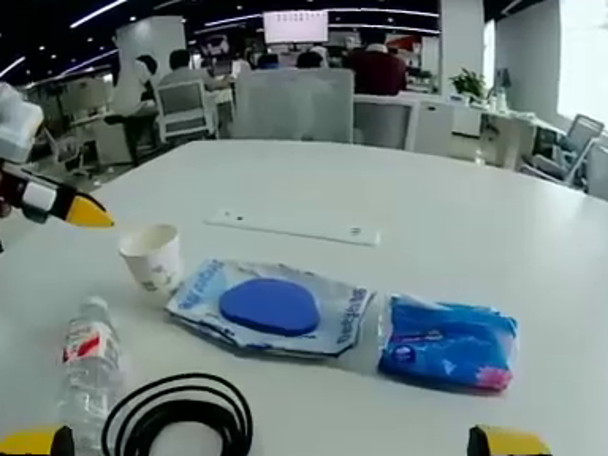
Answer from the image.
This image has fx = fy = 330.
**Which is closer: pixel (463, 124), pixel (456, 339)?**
Pixel (456, 339).

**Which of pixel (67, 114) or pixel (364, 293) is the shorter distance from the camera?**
Pixel (364, 293).

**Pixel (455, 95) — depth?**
2.93 meters.

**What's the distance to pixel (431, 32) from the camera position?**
4.81 meters.

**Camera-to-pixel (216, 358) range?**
0.31 meters.

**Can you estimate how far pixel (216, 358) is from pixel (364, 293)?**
0.18 meters.

